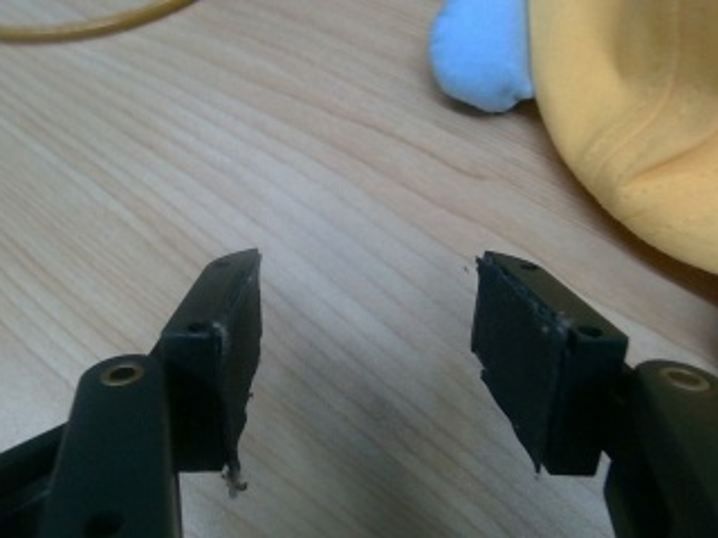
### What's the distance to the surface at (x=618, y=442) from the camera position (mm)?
about 73 mm

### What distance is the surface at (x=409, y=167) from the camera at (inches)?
about 6.1 in

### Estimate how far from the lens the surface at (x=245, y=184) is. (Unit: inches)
about 5.8 in

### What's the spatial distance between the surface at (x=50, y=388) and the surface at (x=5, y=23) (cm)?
about 16.1 cm

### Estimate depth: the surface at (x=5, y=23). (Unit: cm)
about 18.4 cm

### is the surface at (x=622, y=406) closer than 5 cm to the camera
nope

